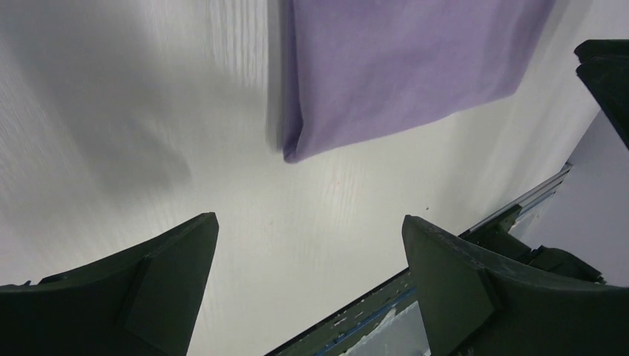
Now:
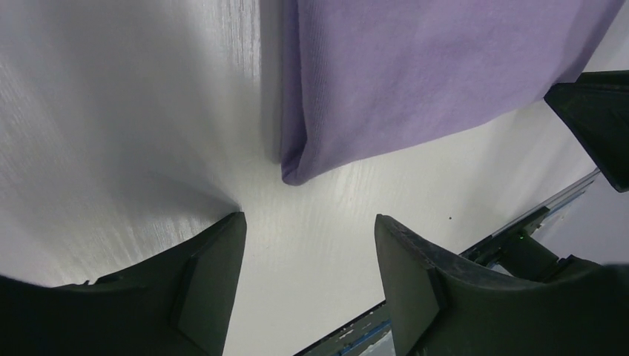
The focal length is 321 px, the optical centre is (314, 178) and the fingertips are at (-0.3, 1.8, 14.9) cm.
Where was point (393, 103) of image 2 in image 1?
[366, 99]
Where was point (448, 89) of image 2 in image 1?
[409, 89]
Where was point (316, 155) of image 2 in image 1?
[310, 138]
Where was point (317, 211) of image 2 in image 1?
[303, 201]
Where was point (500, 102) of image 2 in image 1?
[454, 100]
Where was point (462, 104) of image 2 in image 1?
[422, 101]
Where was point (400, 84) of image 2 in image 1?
[371, 84]
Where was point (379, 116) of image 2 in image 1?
[356, 109]
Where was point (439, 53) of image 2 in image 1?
[399, 61]
